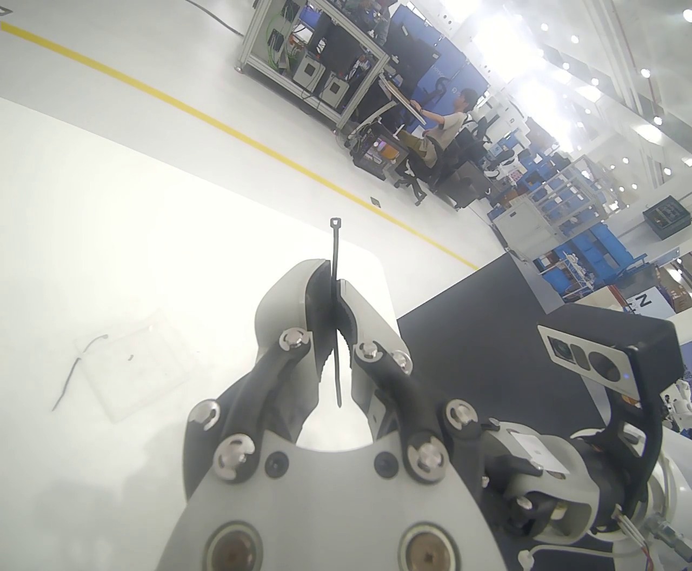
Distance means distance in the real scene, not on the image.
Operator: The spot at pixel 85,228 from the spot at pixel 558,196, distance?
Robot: approximately 6.27 meters
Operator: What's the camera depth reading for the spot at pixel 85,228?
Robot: approximately 0.35 meters
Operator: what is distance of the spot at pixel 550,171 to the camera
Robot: approximately 4.67 meters
